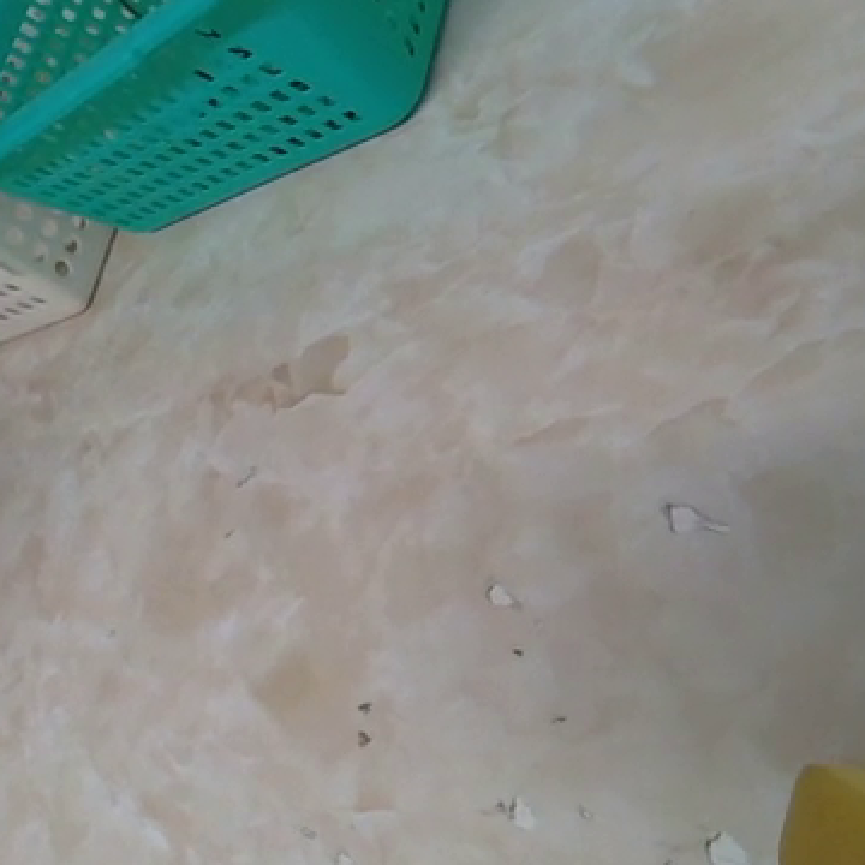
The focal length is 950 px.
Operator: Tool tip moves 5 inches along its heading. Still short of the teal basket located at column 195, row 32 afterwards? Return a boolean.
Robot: True
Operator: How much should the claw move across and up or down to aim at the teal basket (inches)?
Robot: Left by 1.5 inches; up by 2.5 inches.
